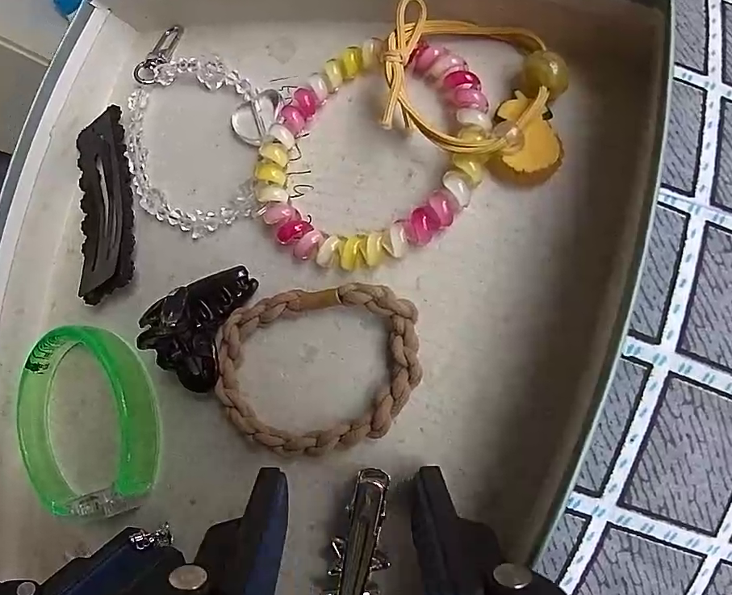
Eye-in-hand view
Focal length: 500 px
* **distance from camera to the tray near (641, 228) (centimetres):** 9
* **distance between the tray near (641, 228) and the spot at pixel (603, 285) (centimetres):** 3
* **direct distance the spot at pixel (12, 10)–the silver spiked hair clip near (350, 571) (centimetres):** 101
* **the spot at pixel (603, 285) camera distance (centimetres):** 12
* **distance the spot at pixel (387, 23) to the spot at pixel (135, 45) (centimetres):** 12
